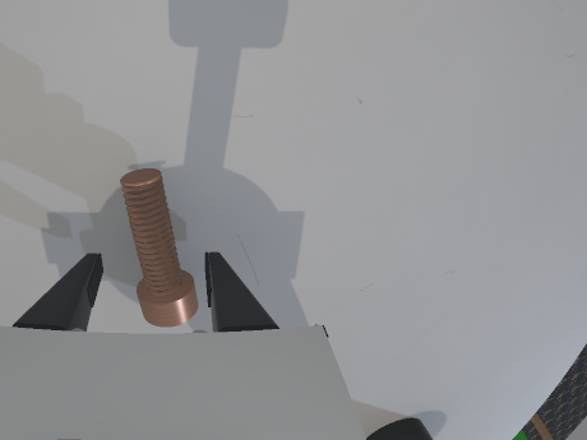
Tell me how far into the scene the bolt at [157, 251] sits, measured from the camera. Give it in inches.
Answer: It's roughly 5.4 inches from the lens.
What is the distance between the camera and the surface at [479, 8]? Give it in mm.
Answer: About 142 millimetres.
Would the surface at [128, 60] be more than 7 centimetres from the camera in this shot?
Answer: yes
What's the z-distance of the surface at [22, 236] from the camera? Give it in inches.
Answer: I'd say 5.6 inches.
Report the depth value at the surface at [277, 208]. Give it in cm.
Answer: Close to 16.3 centimetres.
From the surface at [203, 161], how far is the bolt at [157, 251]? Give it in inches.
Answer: Estimated: 1.5 inches.
